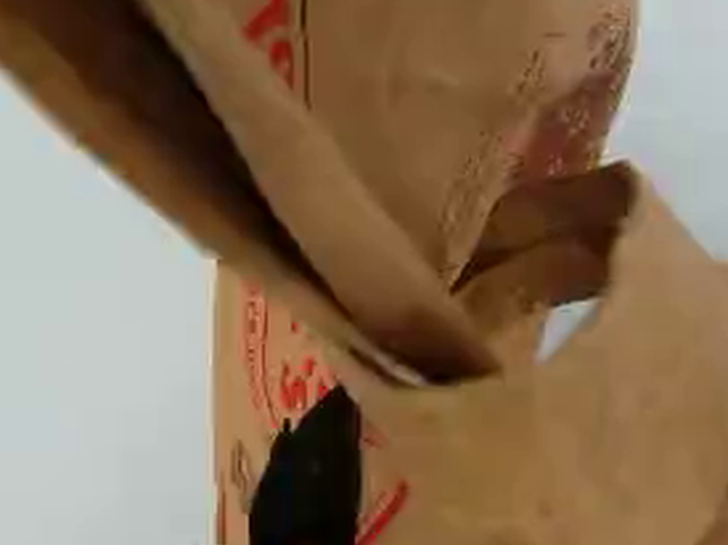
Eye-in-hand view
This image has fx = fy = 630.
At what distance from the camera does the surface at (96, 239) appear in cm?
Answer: 86.9cm
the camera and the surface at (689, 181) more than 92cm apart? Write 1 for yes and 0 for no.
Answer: 0
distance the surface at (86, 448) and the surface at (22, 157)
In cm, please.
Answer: 43.5cm
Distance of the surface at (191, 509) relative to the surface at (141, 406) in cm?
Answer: 17.6cm
